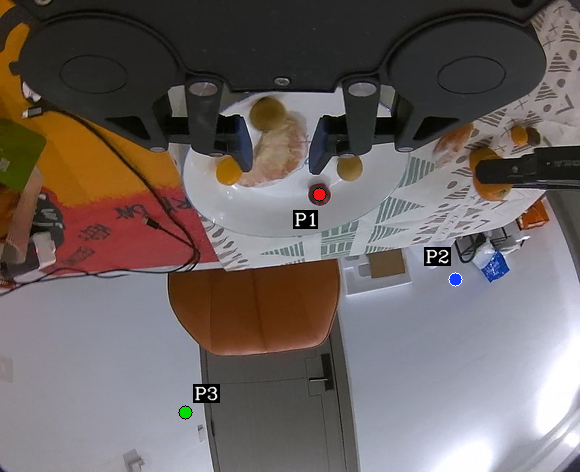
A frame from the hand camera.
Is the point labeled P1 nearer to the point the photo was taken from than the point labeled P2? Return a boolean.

true

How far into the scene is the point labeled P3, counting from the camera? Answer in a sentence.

It's 1107mm away.

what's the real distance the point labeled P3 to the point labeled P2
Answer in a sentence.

I get 1894mm.

